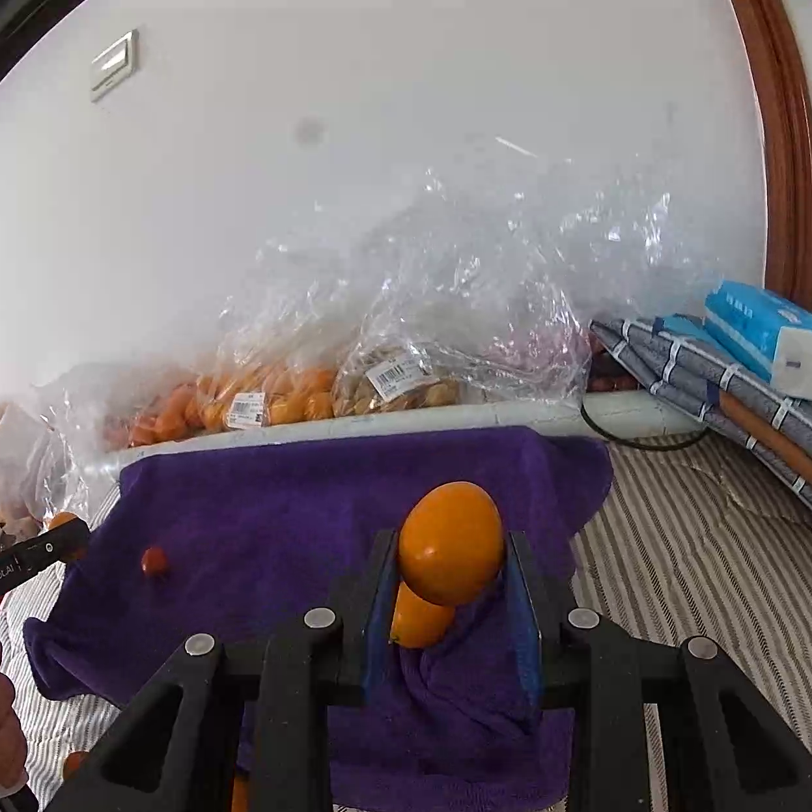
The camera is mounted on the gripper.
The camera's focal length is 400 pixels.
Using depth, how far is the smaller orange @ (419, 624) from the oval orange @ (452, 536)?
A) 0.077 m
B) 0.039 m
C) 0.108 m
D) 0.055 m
A
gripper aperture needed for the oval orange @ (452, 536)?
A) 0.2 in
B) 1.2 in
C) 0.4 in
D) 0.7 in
B
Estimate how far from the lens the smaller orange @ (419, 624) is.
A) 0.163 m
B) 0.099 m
A
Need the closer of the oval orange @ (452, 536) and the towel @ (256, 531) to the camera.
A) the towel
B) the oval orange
B
